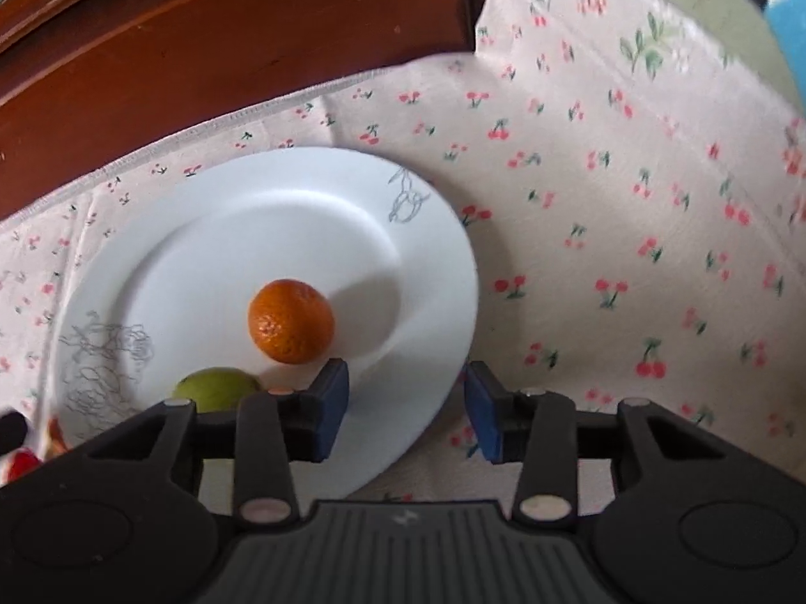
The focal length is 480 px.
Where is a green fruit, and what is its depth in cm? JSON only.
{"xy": [217, 389], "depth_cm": 14.6}
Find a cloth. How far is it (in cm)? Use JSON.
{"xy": [672, 242], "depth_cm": 19.2}
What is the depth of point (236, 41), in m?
0.274
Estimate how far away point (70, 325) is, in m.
0.213
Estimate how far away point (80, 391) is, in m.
0.191
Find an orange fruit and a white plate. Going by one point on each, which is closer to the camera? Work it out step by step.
Orange fruit: at (291, 324), depth ~ 17.2 cm
White plate: at (345, 223), depth ~ 23.3 cm
Comparison: 17.2 < 23.3
Answer: orange fruit
